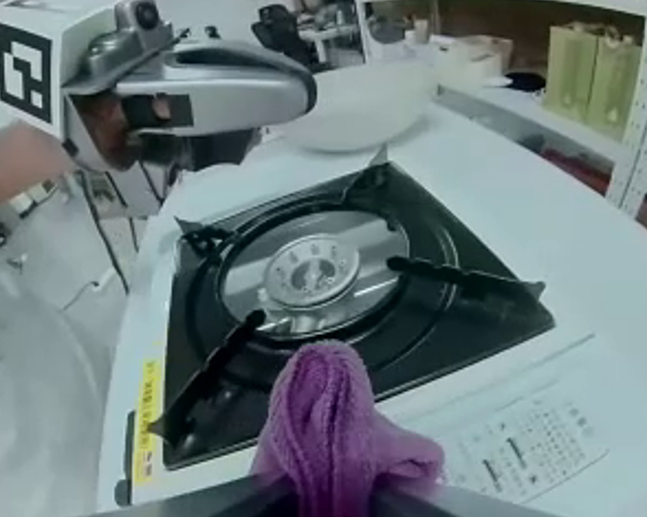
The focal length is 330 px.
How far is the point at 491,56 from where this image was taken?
1.340m

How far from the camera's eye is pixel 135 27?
17.0cm

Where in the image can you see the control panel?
[562,445]

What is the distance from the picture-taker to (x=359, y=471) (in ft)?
0.275

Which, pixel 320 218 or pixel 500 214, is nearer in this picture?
pixel 320 218

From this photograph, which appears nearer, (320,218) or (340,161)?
(320,218)

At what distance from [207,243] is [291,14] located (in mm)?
3793

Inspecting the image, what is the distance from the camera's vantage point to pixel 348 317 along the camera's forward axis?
18.0cm

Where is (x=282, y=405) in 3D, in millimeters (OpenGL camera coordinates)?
(-13, -47, -99)

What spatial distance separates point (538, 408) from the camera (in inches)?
4.76

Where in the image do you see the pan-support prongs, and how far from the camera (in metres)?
[450, 282], 0.180 metres

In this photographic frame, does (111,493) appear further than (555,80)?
No

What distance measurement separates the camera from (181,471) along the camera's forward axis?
13.2 cm

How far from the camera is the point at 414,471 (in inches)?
3.77

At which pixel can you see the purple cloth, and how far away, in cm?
(333, 445), 8.7 cm

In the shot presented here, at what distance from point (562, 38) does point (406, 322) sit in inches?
47.45

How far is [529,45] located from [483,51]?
0.481 metres

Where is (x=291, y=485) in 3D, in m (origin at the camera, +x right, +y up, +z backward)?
(-0.010, -0.065, -0.083)

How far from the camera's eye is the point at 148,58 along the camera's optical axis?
0.177 metres

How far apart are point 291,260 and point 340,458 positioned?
164mm
